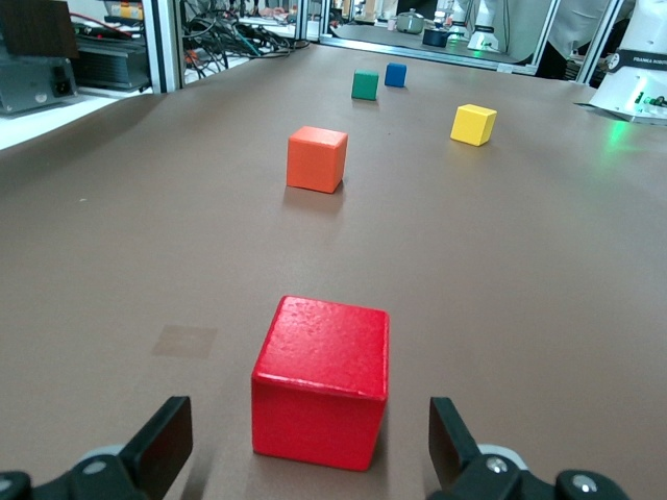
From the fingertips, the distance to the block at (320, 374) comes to 1.0 in.
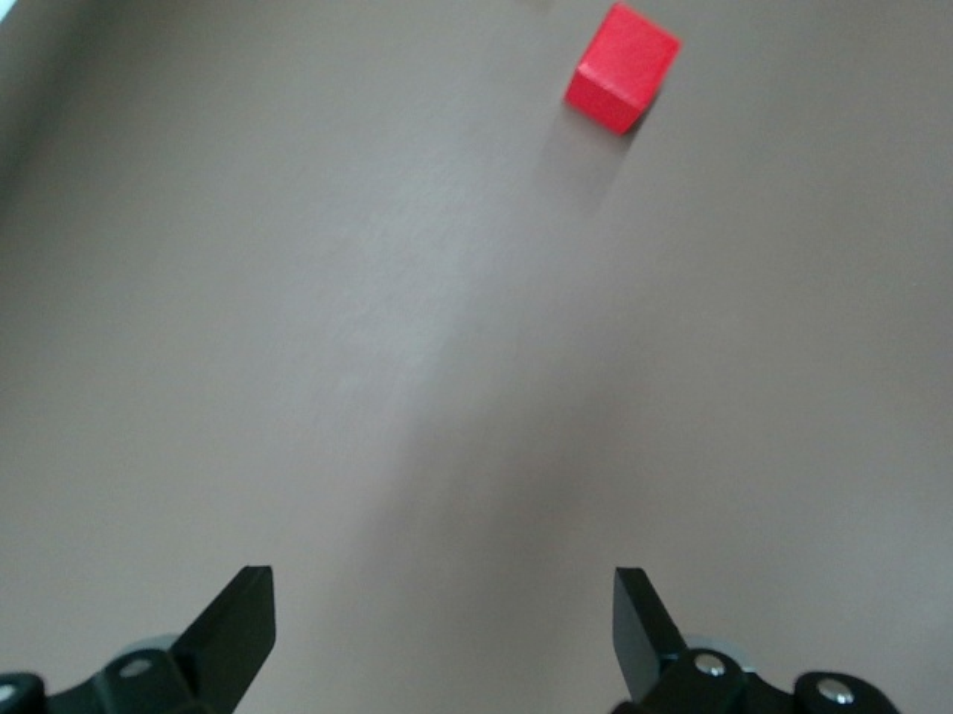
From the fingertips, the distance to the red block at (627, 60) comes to 12.7 in.
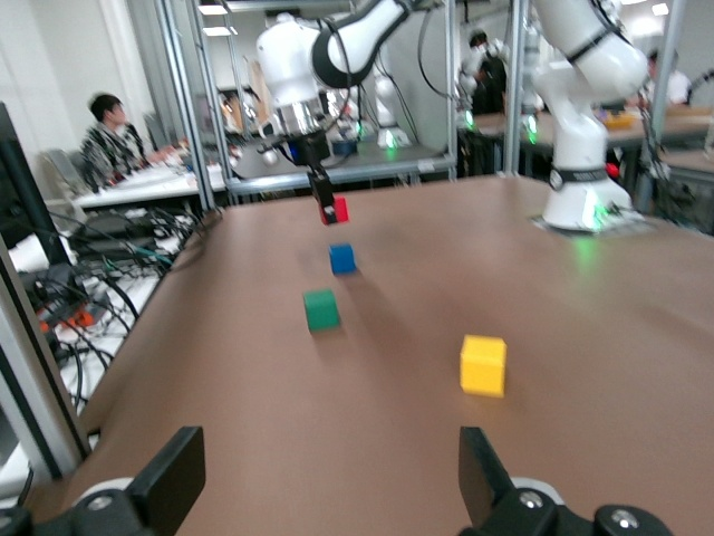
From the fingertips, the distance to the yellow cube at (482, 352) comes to 15.8 in.
